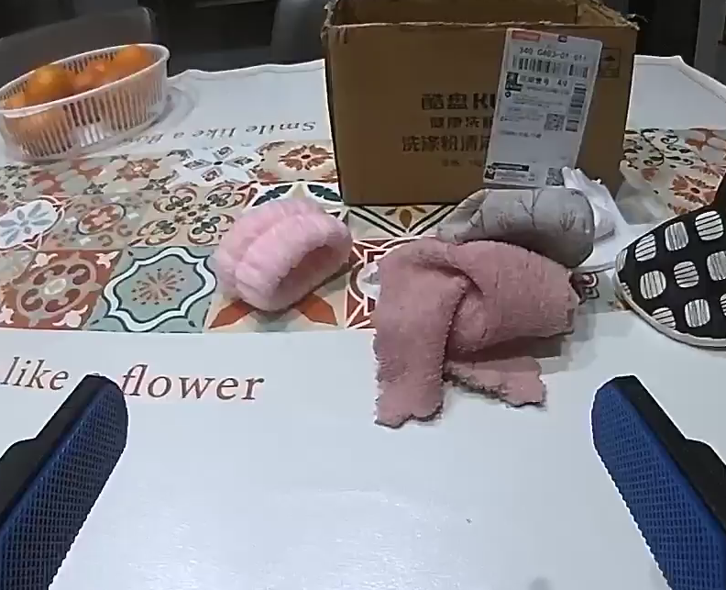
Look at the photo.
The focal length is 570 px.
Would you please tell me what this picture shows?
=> Between two blue and black gripper fingers, a table holds a crumpled dusty-pink cloth, a fluffy pink band, a rolled grey item, a black and white patterned item, a box and a basket of orange fruit.
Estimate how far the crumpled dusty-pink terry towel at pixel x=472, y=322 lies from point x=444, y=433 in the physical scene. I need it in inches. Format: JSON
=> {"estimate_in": 2.4}
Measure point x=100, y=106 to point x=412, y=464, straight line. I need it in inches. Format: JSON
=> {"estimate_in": 20.8}
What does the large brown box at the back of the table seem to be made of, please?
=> Corrugated cardboard
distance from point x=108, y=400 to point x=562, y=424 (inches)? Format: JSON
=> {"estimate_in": 9.3}
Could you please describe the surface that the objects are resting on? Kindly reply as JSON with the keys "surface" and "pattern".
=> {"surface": "table with a mostly white covering", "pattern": "a band of colourful decorative tiles and printed words"}
